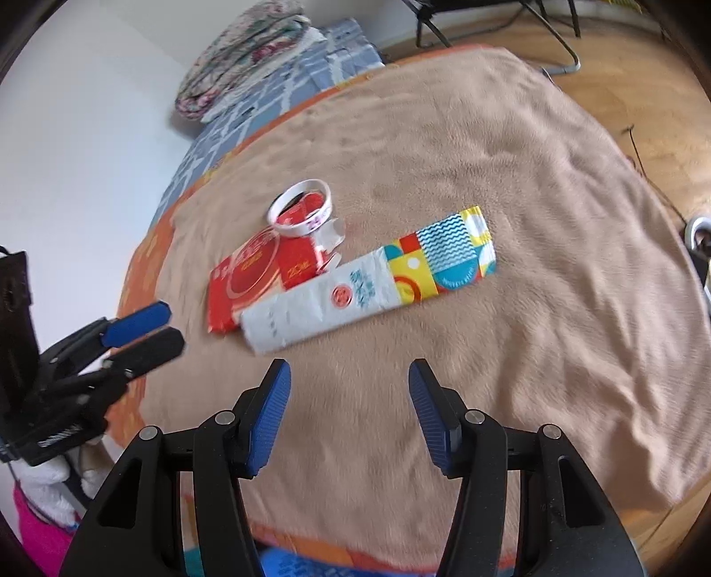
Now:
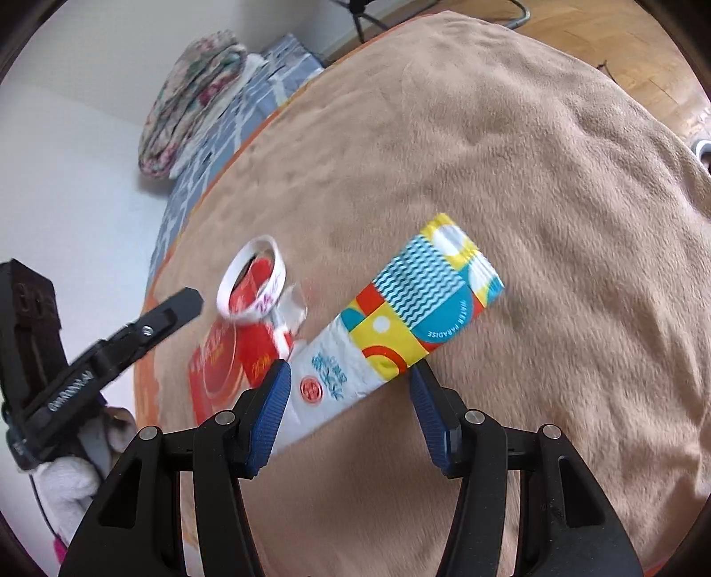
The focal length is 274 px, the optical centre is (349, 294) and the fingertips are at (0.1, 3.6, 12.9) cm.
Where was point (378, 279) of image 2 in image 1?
[420, 232]
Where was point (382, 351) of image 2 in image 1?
[408, 281]
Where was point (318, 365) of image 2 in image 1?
[355, 278]
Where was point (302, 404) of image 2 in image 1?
[330, 305]
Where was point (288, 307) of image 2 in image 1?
[328, 233]
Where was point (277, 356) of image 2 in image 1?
[315, 263]
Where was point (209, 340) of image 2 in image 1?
[245, 250]
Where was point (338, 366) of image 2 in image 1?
[371, 283]
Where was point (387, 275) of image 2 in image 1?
[427, 232]
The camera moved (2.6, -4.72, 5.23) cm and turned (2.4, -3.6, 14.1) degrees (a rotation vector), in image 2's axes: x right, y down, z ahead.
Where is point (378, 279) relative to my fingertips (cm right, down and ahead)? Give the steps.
Same point in image 1: (420, 232)
Lens distortion: too large to triangulate
Estimated depth: about 11.2 cm
Right of the camera = (x - centre x) * depth / focal length = (378 - 349) * 11.2 / 274 = 1.2 cm
Down from the camera = (y - centre y) * depth / focal length = (279 - 294) * 11.2 / 274 = -0.6 cm
Offset = (right, down, depth) - fingertips = (1.2, -0.6, 11.2) - (0.1, 3.6, 12.9) = (1.1, -4.2, -1.7) cm
Would the fingertips close on that exact spot? no
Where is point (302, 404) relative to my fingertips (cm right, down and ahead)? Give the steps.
Same point in image 1: (330, 305)
Lens distortion: too large to triangulate
Estimated depth: about 13.3 cm
Right of the camera: about -2.4 cm
Down from the camera: about 5.7 cm
Offset = (right, down, depth) - fingertips = (-2.4, 5.7, 13.3) - (0.1, 3.6, 12.9) = (-2.5, 2.1, 0.4) cm
Would the fingertips close on that exact spot? no
